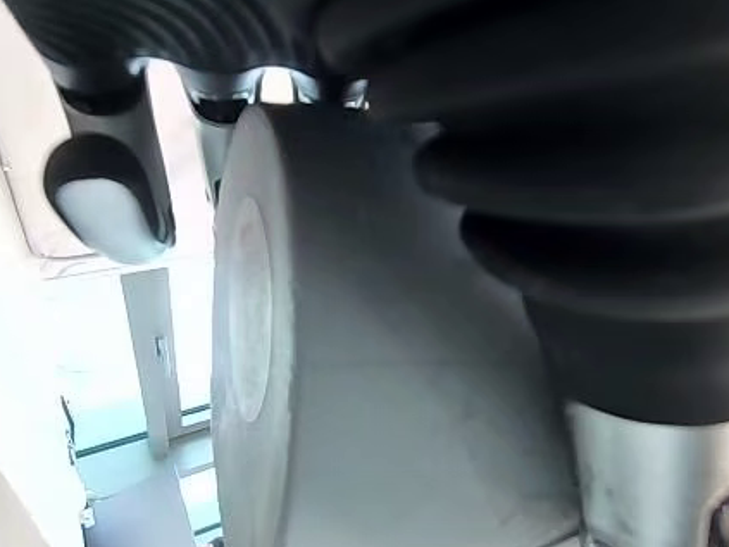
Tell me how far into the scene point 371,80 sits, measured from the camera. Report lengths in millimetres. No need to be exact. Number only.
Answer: 64
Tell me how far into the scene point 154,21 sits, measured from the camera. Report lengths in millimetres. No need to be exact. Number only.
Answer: 78
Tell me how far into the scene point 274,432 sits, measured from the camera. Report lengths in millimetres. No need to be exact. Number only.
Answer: 81
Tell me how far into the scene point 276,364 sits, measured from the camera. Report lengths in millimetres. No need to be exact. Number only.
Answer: 82
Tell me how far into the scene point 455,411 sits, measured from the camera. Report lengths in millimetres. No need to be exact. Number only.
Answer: 82
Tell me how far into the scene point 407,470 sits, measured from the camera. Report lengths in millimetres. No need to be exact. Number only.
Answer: 82
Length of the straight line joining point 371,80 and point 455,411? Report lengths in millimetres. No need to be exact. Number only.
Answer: 51
